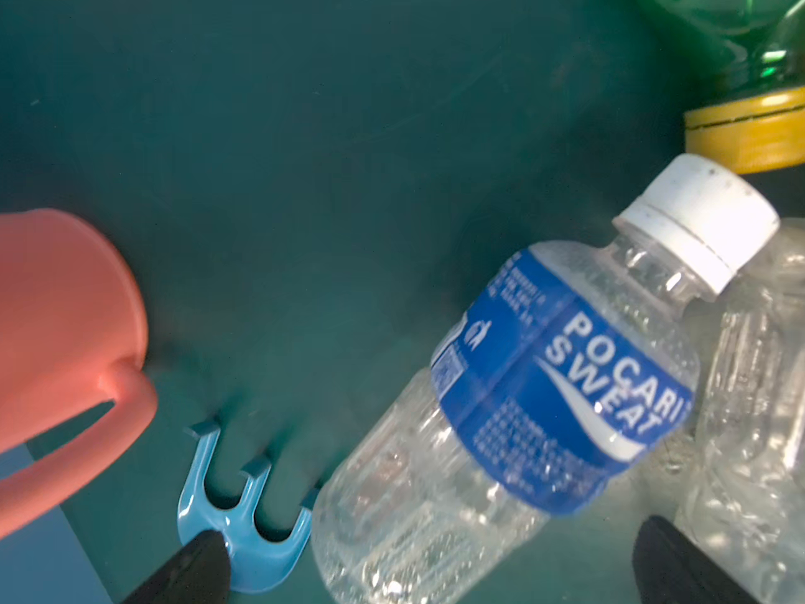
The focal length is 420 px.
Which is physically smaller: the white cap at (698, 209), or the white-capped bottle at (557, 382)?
white cap

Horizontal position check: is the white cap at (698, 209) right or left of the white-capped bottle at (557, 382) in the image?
right

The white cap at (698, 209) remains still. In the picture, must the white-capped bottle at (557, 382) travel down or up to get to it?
up

